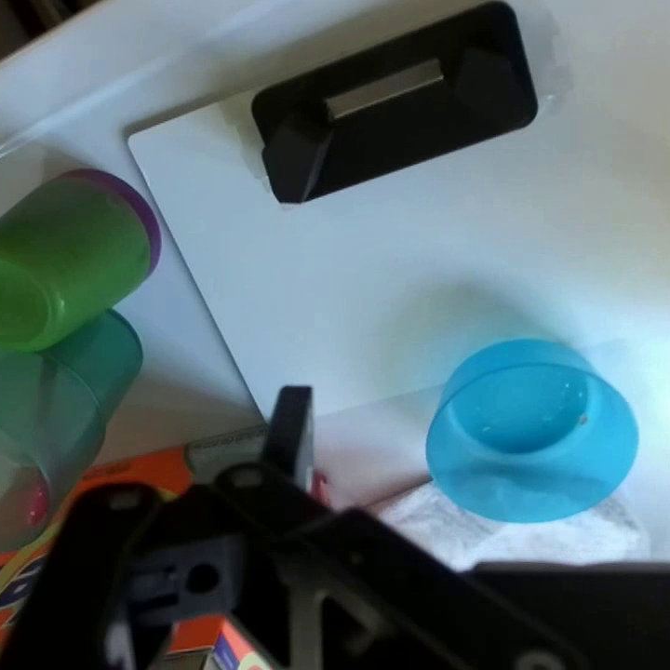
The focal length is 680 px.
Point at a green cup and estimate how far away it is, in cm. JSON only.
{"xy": [62, 255], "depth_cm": 32.5}
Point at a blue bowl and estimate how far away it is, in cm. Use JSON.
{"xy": [526, 428], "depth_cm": 43.8}
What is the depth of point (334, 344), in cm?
42.4
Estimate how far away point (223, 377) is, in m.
0.447
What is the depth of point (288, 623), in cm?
10.2
